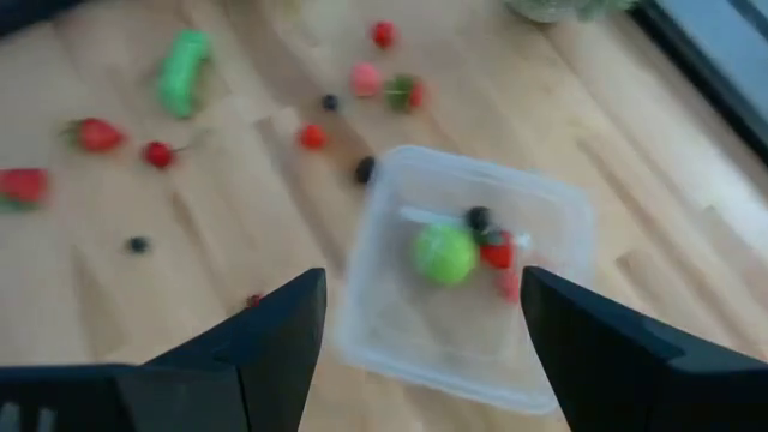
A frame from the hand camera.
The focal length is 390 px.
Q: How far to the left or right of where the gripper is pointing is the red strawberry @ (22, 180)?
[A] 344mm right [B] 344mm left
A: [B] 344mm left
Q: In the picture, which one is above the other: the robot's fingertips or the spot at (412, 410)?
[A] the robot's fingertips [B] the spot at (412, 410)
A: [A] the robot's fingertips
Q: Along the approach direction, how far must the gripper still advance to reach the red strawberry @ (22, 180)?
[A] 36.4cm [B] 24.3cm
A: [B] 24.3cm
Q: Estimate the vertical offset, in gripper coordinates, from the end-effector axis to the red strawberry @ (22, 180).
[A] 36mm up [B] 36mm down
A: [B] 36mm down
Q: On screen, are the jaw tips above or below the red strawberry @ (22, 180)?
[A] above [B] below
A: [B] below
